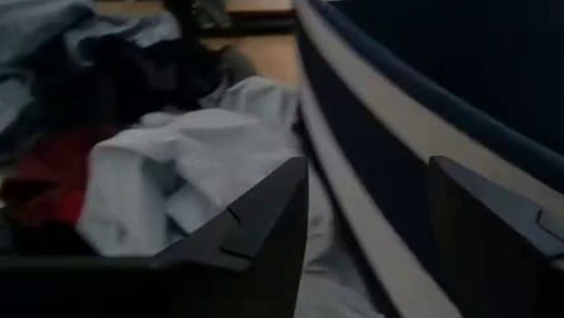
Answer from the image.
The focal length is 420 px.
Operator: To center the dark red garment seen at (x=42, y=192) on the gripper's axis, what sideways and vertical motion is required (mm)? Reply in plain English.
Robot: You point straight at the dark red garment seen at (x=42, y=192) after moving 228 millimeters to the left and 118 millimeters down.
Operator: Would the hand remain short of the dark red garment seen at (x=42, y=192) following a 400 millimeters forward move along its axis?
Robot: No.
